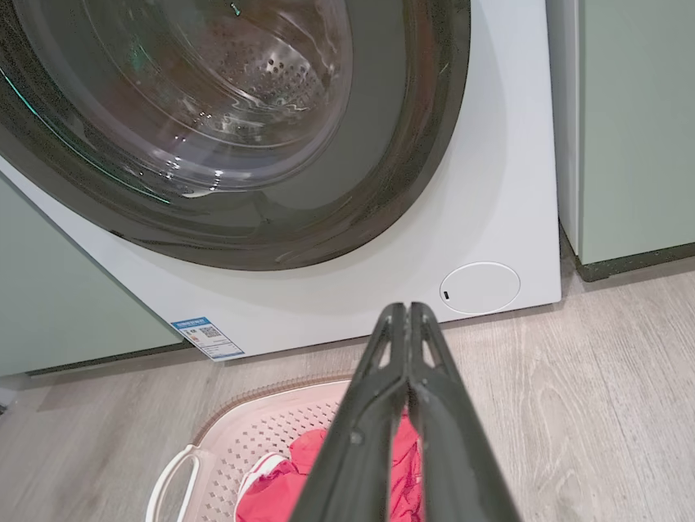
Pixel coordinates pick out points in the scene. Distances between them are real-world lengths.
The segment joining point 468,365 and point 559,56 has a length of 41.7 centimeters.
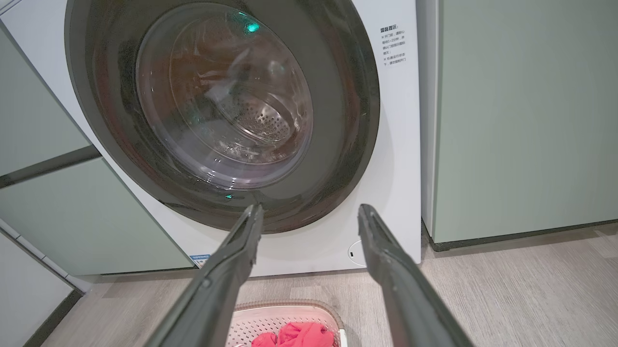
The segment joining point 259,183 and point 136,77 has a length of 27.2 centimeters.
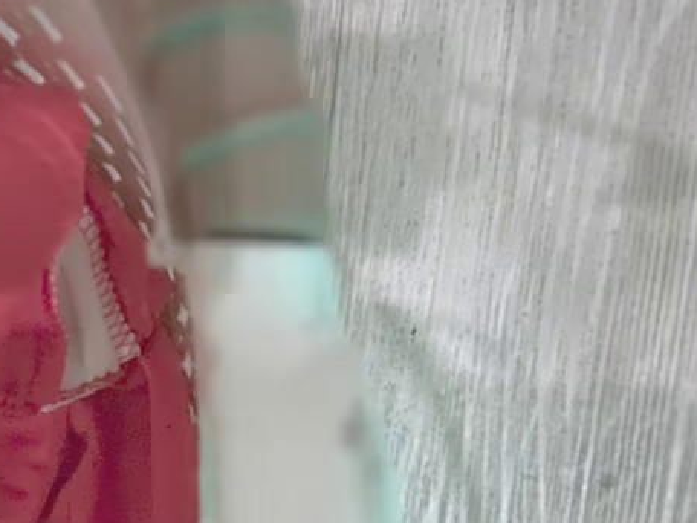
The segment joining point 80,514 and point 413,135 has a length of 12.2 centimeters.
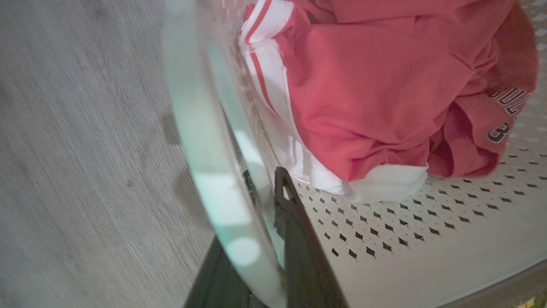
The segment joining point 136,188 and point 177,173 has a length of 7.4 centimeters.
